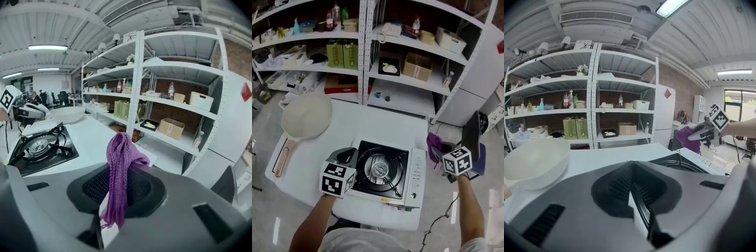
- pixel x=95, y=84 compared to the cloth at x=120, y=170, nearer: cloth at x=120, y=170
- nearer item, pixel x=65, y=99 vs pixel x=77, y=101: pixel x=65, y=99
- closest between pixel x=94, y=66 and pixel x=127, y=72: pixel x=127, y=72
- extra camera distance pixel x=106, y=88 compared to pixel x=172, y=165 (centimetres): 47
- Euclidean the cloth at x=120, y=170–pixel x=172, y=165 (centimetres): 129
- range pixel x=95, y=84 to pixel x=77, y=101 (centimetres): 178
- distance from pixel x=65, y=99 to pixel x=127, y=72 (centimetres): 321
